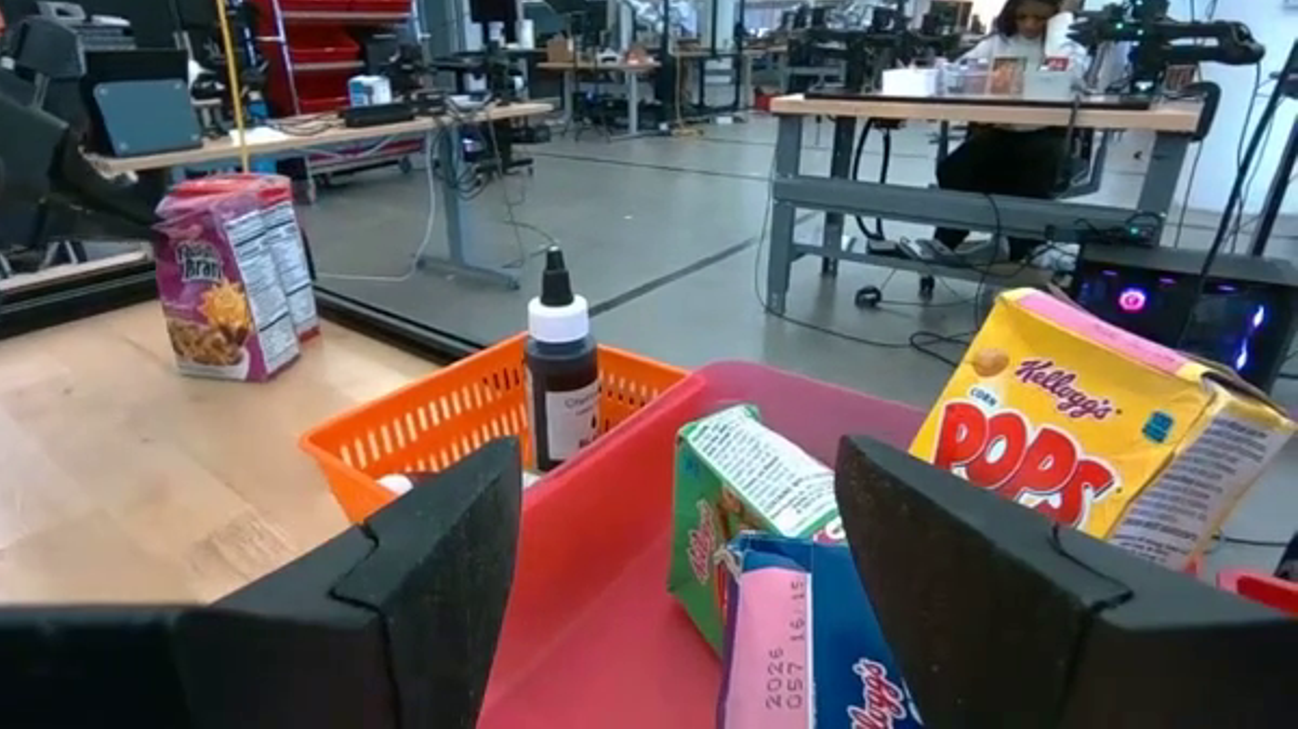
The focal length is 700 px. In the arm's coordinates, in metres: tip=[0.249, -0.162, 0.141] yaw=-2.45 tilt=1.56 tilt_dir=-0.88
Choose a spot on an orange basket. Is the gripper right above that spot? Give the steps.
Orange basket: at (405, 435)
Spot straight below the gripper: below the picture
Offset right in the picture ≈ -0.111 m
Offset up in the picture ≈ 0.197 m
Picture right, in the arm's axes = (cos(yaw), sin(yaw)) = (cos(-2.45), sin(-2.45)) = (-0.770, -0.638)
Picture up, in the arm's axes = (-sin(yaw), cos(yaw)) = (0.638, -0.770)
Move = offset right * picture right + offset up * picture up = -0.111 * (-0.770, -0.638) + 0.197 * (0.638, -0.770) = (0.211, -0.081) m
Goal = tip + move = (0.249, -0.162) + (0.211, -0.081) = (0.460, -0.243) m
Distance to move = sqrt(0.211^2 + (-0.081)^2) = 0.226 m
Lined up (within 0.02 m)? 0.226 >= 0.02, so no
